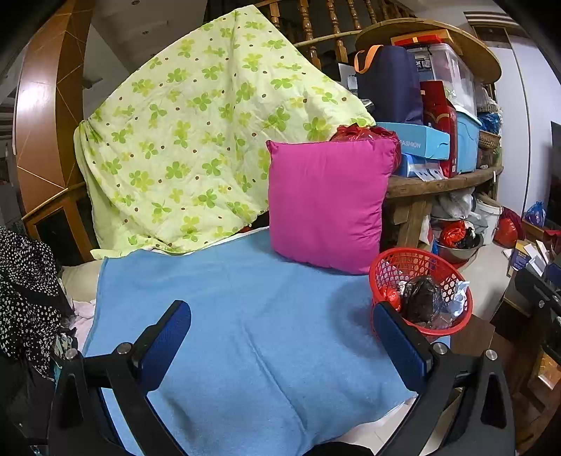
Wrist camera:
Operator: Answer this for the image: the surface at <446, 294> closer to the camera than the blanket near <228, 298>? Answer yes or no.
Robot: Yes
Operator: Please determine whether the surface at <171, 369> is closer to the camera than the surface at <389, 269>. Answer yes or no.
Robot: Yes
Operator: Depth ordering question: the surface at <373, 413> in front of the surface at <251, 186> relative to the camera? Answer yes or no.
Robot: Yes
